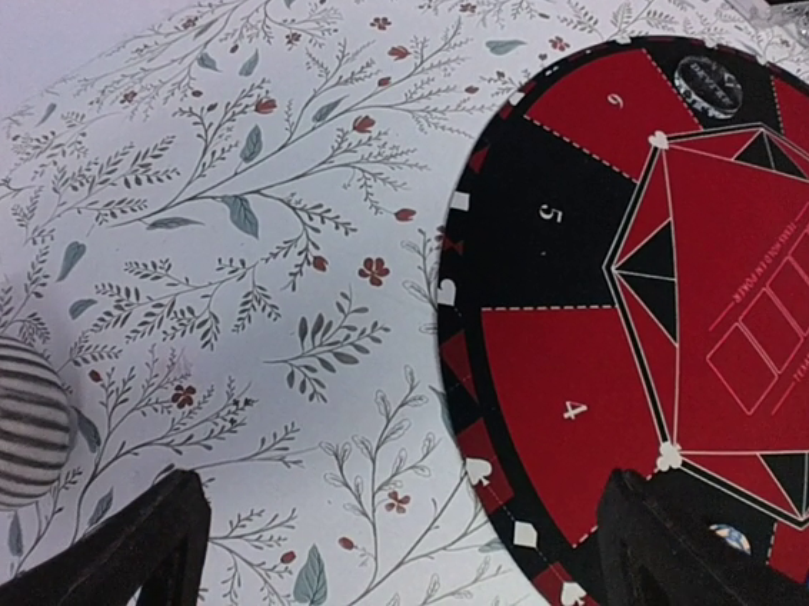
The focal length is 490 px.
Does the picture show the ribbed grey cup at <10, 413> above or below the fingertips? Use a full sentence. The ribbed grey cup at <10, 413> appears above the fingertips in the picture.
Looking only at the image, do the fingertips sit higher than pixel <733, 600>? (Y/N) Y.
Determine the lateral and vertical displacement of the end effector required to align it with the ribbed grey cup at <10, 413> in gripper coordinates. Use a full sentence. The alignment correction needed for the ribbed grey cup at <10, 413> in the gripper's own frame is 18.7 centimeters left and 5.5 centimeters down.
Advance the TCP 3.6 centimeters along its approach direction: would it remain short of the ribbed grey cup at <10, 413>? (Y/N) Y.
